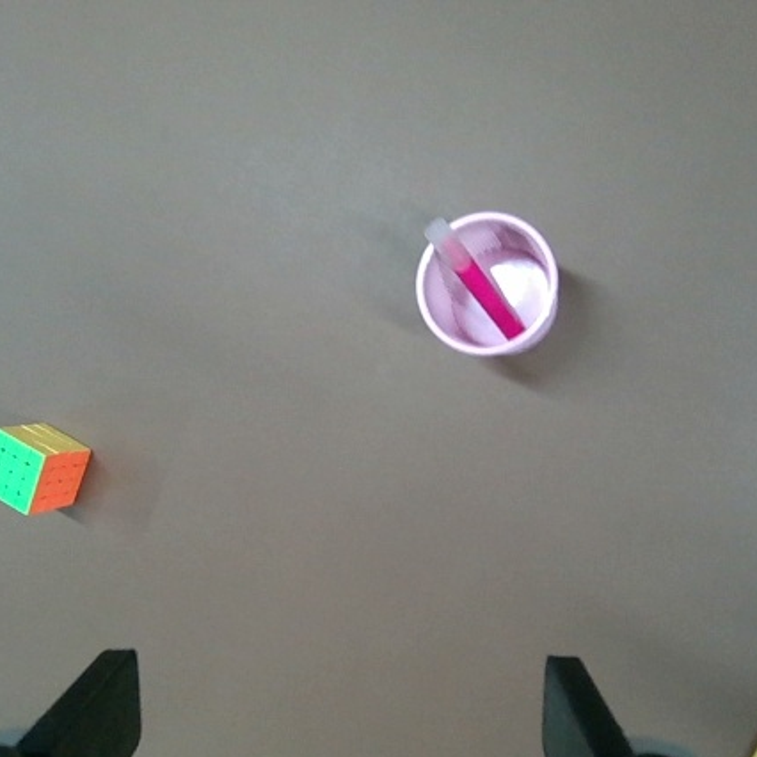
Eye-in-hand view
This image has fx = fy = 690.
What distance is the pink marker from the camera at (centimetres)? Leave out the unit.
43.9
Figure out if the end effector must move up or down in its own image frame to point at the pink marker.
up
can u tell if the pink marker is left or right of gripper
right
